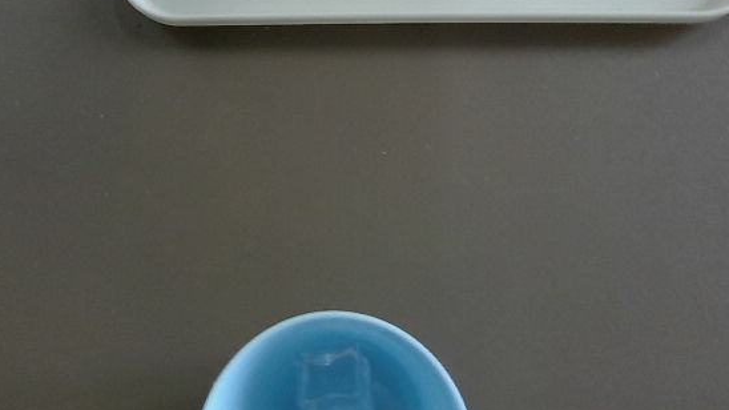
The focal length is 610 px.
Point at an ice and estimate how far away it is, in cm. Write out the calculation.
Location: (335, 396)
Edges: (298, 392), (370, 382)
Apparent size = √((370 - 298)² + (392 - 382)²) = 73 px
Physical size ≈ 2.7 cm
Distance = focal length × physical size / apparent size = 610 × 2.7 / 73 = 22.6 cm
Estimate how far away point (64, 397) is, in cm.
25.8
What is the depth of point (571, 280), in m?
0.256
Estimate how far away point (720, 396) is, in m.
0.237
